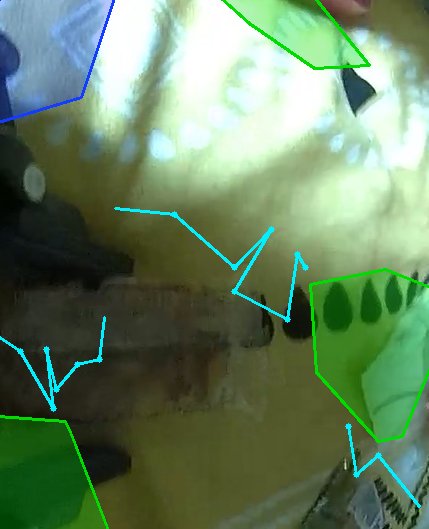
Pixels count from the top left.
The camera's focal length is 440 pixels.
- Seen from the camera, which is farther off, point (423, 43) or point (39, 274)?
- point (423, 43)
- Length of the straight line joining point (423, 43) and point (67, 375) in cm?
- 22 cm
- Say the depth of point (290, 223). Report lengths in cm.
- 14 cm
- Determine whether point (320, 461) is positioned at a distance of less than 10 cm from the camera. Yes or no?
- no
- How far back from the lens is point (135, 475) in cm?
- 11 cm
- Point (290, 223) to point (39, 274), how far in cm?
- 8 cm
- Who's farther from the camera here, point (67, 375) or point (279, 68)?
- point (279, 68)
